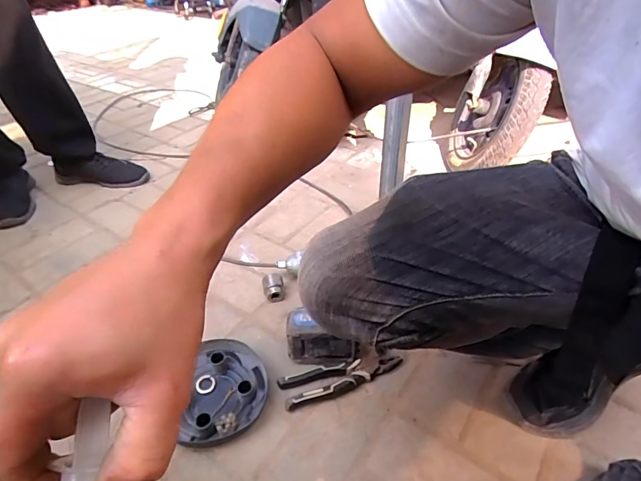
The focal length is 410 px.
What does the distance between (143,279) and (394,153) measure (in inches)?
26.35

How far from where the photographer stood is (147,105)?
5.213ft

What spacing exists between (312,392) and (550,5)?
1.763ft

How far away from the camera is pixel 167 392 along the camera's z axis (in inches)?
6.85

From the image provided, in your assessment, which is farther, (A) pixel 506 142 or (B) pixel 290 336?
(A) pixel 506 142

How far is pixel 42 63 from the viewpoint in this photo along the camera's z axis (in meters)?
0.909

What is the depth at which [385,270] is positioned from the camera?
1.342ft

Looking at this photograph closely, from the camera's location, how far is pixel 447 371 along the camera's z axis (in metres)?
0.629

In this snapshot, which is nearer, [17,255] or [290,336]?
[290,336]

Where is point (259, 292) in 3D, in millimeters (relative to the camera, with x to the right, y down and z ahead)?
(-117, 101, 783)

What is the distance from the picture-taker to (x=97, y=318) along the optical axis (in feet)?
0.561

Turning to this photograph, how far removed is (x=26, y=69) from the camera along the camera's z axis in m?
0.901

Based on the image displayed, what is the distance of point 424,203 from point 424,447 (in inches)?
13.15

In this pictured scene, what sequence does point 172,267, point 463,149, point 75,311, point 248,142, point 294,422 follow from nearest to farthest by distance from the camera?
1. point 75,311
2. point 172,267
3. point 248,142
4. point 294,422
5. point 463,149

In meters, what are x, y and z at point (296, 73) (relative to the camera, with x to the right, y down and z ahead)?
(-0.017, -0.119, 0.289)

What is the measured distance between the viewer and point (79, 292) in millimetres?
180

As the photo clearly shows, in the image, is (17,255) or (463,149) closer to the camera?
(17,255)

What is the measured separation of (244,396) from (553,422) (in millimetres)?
426

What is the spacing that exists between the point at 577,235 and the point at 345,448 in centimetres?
39.8

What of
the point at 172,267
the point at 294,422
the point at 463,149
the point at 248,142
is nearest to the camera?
the point at 172,267

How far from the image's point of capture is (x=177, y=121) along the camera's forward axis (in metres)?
1.434

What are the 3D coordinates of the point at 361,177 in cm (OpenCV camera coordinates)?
(11.1, -17.0, 109.3)

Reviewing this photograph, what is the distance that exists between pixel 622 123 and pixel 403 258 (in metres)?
0.229
